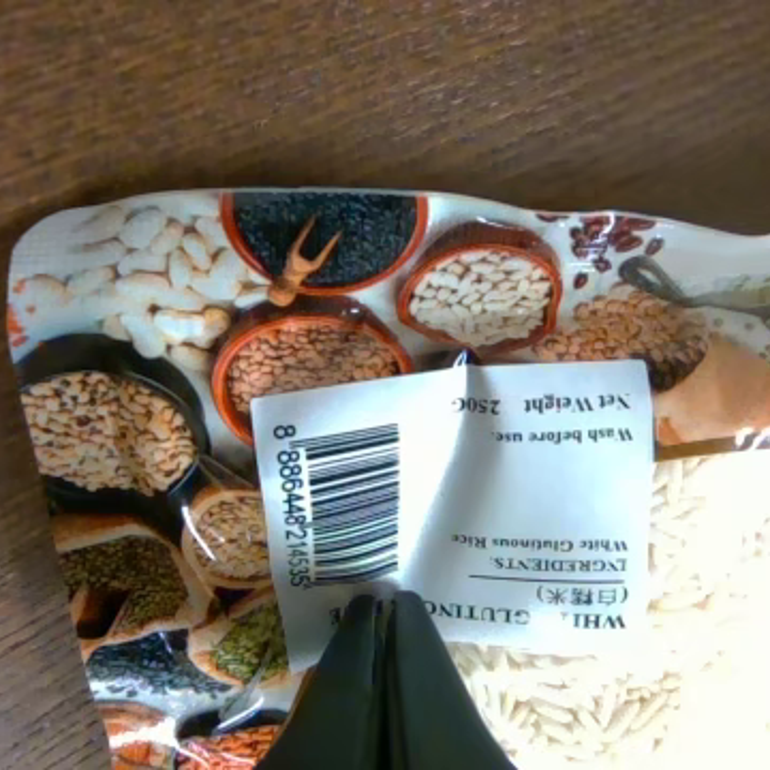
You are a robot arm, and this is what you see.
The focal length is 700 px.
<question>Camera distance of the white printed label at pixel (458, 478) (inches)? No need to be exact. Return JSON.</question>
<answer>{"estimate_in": 3}</answer>
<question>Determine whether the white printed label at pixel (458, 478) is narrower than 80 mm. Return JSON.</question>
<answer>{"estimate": true}</answer>
